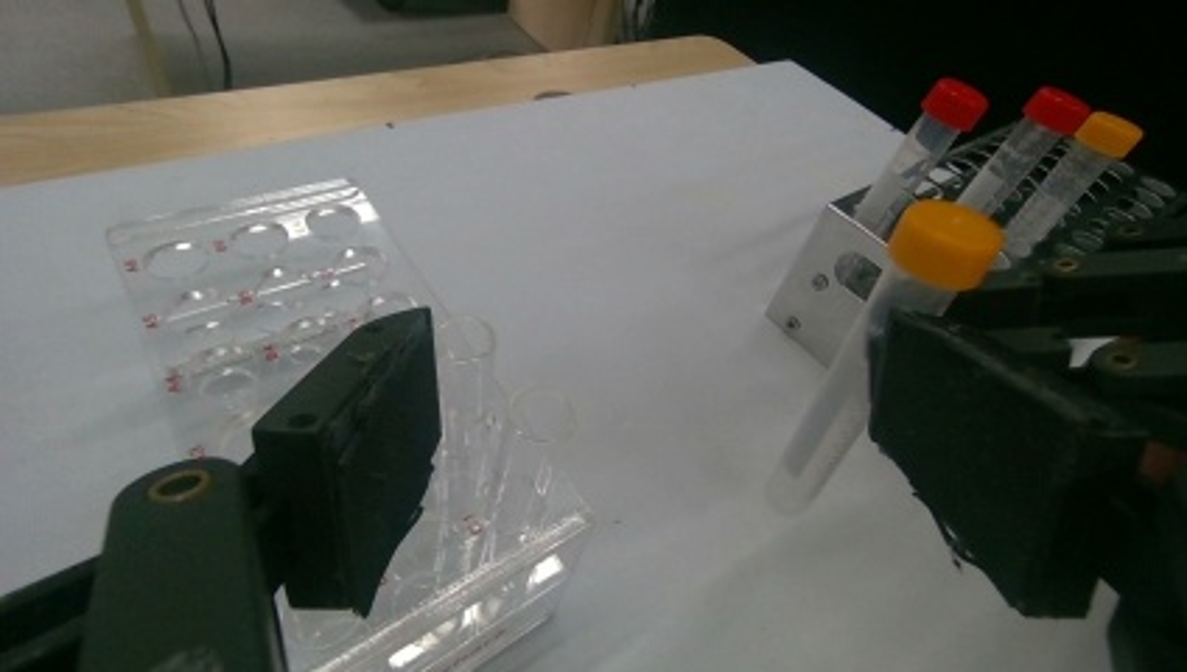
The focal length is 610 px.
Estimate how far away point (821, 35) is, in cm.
105.3
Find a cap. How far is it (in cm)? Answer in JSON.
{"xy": [953, 105], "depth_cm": 23.2}
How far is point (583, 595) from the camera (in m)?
0.209
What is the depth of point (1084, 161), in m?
0.260
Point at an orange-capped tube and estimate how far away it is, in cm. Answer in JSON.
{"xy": [944, 239], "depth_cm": 12.7}
